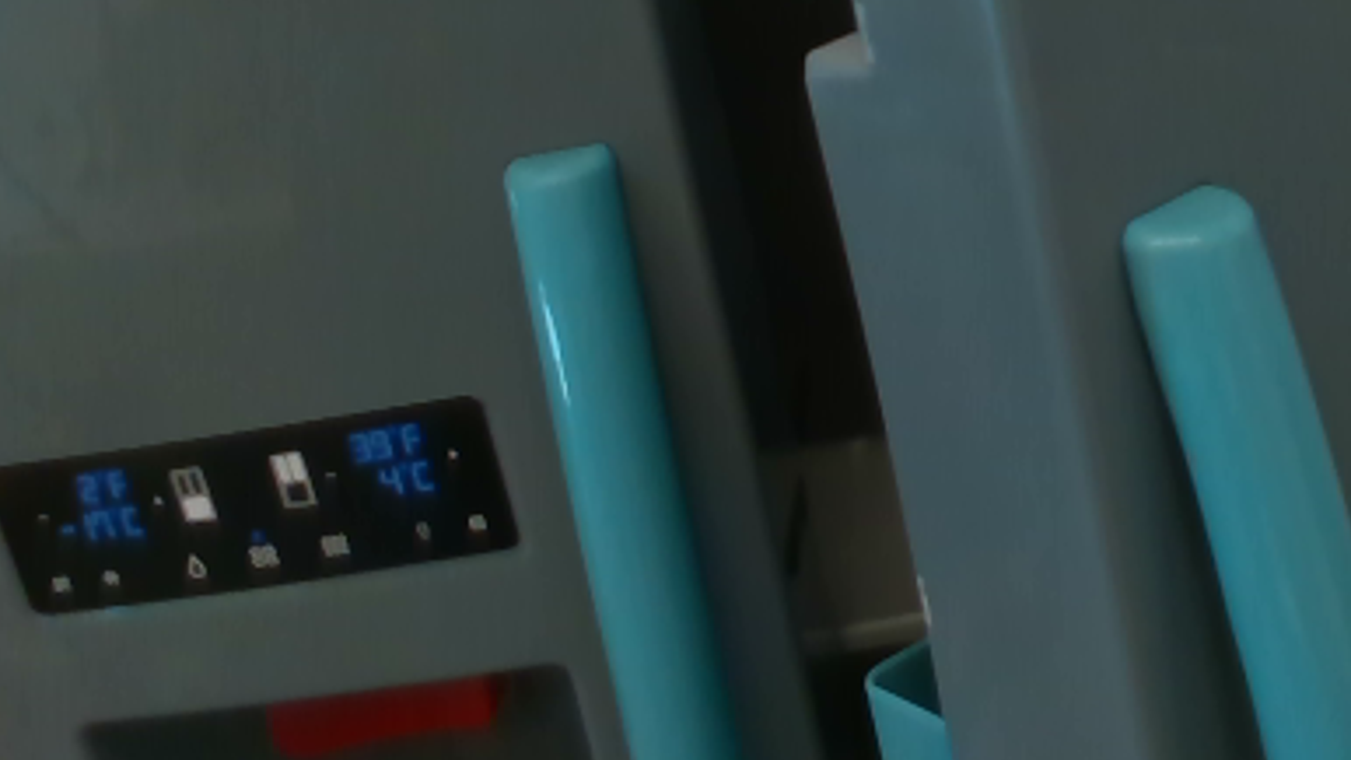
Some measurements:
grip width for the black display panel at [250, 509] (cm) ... 2.7
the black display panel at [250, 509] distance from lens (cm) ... 36.1
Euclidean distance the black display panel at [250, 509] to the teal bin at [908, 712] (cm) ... 12.0
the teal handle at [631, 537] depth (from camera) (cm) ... 34.4
